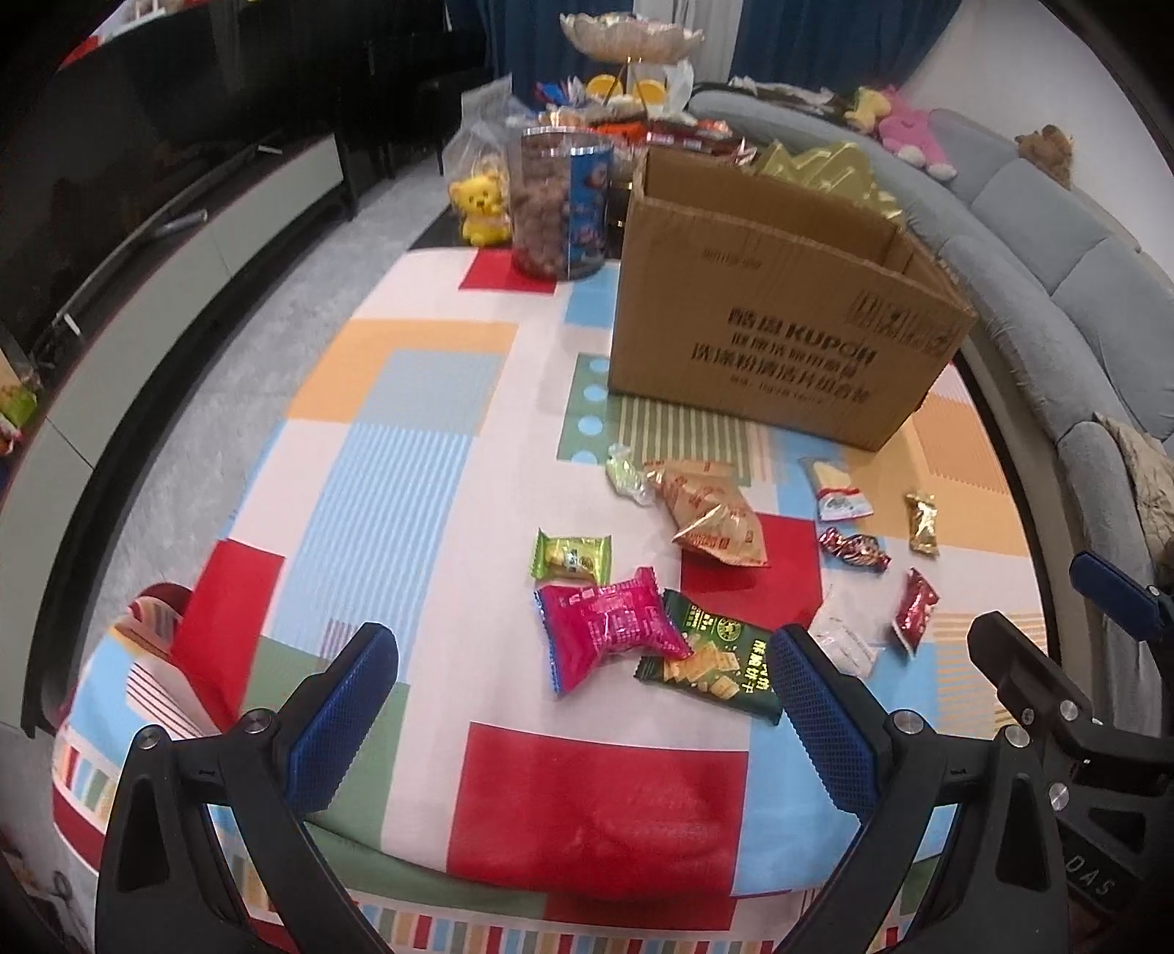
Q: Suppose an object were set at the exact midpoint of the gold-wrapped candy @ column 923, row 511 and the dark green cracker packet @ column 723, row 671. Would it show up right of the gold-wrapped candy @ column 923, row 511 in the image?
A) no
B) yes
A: A)
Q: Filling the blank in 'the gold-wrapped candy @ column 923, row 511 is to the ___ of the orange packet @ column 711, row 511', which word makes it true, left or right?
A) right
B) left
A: A)
